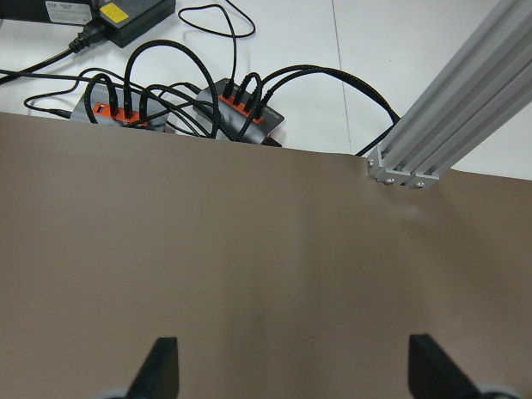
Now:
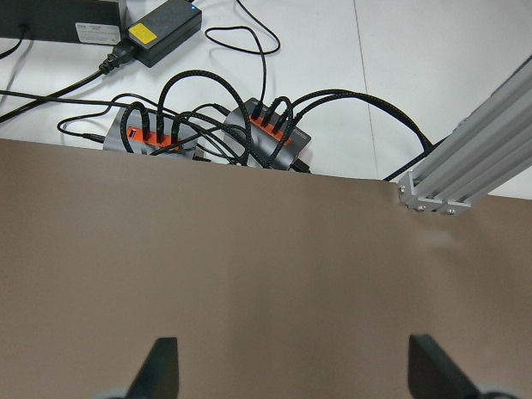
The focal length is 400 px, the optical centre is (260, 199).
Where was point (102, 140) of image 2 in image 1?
[69, 115]
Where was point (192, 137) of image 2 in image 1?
[161, 112]
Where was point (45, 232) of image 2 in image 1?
[3, 200]
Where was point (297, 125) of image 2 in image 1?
[269, 104]
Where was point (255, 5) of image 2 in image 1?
out of view
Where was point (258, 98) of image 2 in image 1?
[229, 77]
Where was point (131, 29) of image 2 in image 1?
[102, 8]
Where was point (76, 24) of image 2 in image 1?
[47, 2]
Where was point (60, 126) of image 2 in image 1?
[27, 103]
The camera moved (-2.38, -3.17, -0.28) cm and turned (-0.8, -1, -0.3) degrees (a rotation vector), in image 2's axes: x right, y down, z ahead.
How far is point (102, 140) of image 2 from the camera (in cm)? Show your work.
In image 1: (69, 115)
Lens distortion: small
With the camera's turn undone = (69, 115) rotated by (0.8, 1, 0.3) degrees = (77, 109)
Disparity in y = 109 - 140 = -31 px
Pixels from centre = 109 - 199 = -90 px
Depth = (focal length · move down - pixels from centre · move ahead) / disparity = (400 · (-3.17) - (-90) · (-0.28)) / (-31) = (-1268 - 25.2) / (-31) = -1293.2 / (-31) = 41.7 cm
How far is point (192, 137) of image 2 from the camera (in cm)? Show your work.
In image 1: (161, 112)
Lens distortion: small
With the camera's turn undone = (161, 112) rotated by (0.8, 1, 0.3) degrees = (169, 106)
Disparity in y = 106 - 137 = -31 px
Pixels from centre = 106 - 199 = -93 px
Depth = (focal length · move down - pixels from centre · move ahead) / disparity = (400 · (-3.17) - (-93) · (-0.28)) / (-31) = (-1268 - 26.04) / (-31) = -1294.04 / (-31) = 41.7 cm
